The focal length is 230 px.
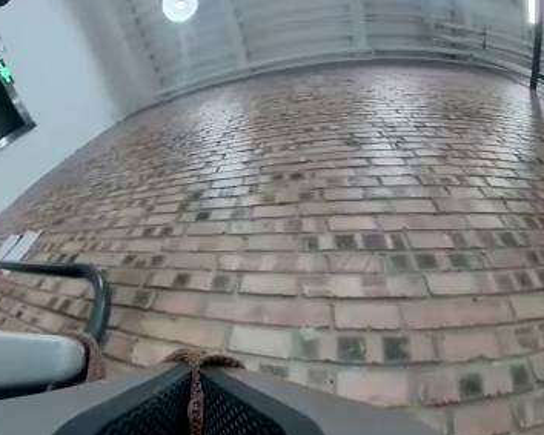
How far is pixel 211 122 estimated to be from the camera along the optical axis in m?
1.541

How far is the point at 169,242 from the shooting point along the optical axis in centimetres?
60.5

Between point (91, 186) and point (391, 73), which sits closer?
point (91, 186)

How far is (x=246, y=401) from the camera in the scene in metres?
0.064

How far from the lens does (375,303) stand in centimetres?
41.4

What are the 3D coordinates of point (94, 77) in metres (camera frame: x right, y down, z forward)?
(-2.493, -2.259, 2.592)

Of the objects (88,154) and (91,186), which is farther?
(88,154)

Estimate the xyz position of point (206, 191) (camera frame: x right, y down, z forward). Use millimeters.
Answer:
(-224, -95, 791)

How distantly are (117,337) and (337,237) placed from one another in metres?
0.543

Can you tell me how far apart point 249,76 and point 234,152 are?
3.035 metres

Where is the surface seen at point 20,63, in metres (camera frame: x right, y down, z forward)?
(-2.676, -1.973, 1.427)

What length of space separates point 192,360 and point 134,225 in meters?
0.743

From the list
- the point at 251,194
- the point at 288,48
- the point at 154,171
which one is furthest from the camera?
the point at 288,48

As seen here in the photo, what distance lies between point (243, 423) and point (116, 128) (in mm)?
3540

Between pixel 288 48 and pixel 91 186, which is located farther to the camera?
pixel 288 48

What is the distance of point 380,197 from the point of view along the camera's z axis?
2.134 ft

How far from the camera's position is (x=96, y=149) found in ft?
6.216

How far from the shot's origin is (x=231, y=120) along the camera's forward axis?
1473mm

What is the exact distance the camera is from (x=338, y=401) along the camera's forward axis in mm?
66

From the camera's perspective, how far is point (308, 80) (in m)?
2.198

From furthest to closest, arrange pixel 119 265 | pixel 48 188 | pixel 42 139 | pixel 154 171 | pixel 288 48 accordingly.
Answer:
1. pixel 288 48
2. pixel 42 139
3. pixel 48 188
4. pixel 154 171
5. pixel 119 265

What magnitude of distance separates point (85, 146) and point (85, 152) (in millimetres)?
509

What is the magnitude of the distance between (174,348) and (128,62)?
4692mm
